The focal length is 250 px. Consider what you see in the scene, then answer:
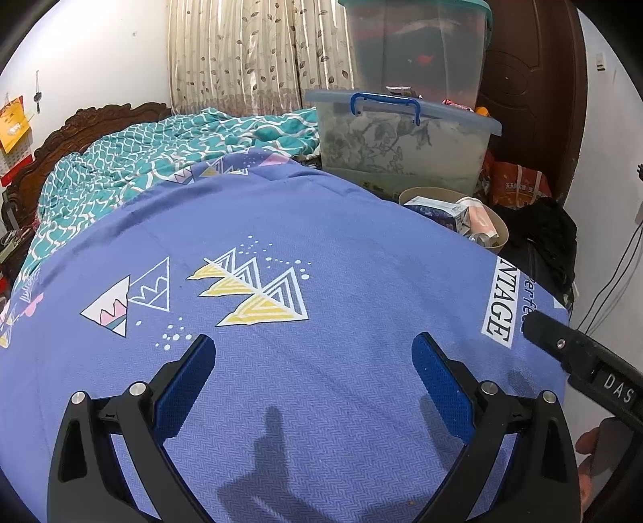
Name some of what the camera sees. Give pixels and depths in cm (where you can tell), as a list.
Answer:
- carved headboard (80, 129)
- teal quilt (141, 161)
- blue printed bedsheet (322, 225): 31.4 cm

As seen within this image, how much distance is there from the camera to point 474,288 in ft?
0.720

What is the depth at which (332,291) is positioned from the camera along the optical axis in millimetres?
227

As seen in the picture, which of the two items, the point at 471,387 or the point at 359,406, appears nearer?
the point at 471,387

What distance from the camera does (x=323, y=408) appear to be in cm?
14.6

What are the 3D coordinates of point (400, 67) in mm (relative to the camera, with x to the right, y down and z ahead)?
(193, -460, 394)

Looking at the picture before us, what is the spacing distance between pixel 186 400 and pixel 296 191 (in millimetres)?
363

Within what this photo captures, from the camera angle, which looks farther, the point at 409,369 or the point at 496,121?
the point at 496,121

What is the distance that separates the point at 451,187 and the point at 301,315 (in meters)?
0.452

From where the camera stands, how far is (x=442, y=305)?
0.207m

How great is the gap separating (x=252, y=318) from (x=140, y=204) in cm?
39.5

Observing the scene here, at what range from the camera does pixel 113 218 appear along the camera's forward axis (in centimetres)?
37.2

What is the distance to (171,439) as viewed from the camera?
0.392ft

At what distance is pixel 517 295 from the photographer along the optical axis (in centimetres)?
20.7

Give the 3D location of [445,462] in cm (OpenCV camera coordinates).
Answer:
(8.3, 12.2, 10.6)

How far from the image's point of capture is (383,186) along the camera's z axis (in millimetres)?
549

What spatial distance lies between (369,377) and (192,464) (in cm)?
13.9

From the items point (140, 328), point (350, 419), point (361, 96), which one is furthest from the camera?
point (361, 96)
